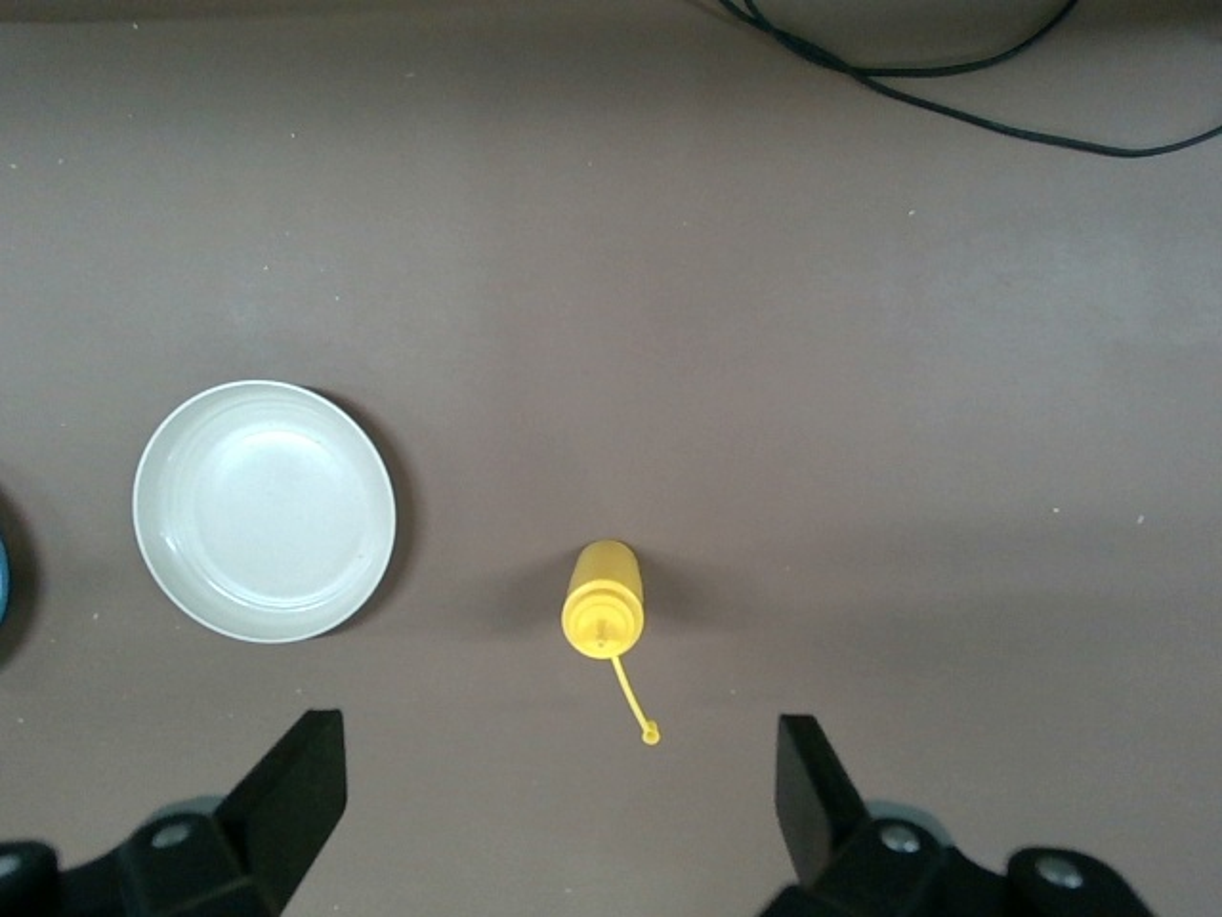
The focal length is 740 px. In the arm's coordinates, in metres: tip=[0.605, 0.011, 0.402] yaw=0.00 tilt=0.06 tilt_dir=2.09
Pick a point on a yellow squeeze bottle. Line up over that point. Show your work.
Yellow squeeze bottle: at (604, 606)
Spot straight below the gripper: (613, 508)
Offset right in the picture ≈ -0.002 m
Offset up in the picture ≈ -0.039 m
Picture right, in the arm's axes = (cos(yaw), sin(yaw)) = (cos(0.00), sin(0.00)) = (1.000, 0.000)
Picture up, in the arm's axes = (-sin(yaw), cos(yaw)) = (0.000, 1.000)
Move = offset right × picture right + offset up × picture up = -0.002 × (1.000, 0.000) + (-0.039) × (0.000, 1.000) = (-0.002, -0.039) m
Target = tip + move = (0.605, 0.011) + (-0.002, -0.039) = (0.603, -0.028) m
Distance to move = √((-0.002)² + (-0.039)²) = 0.039 m
Already lined up (within 0.02 m)? 0.039 ≥ 0.02, so no
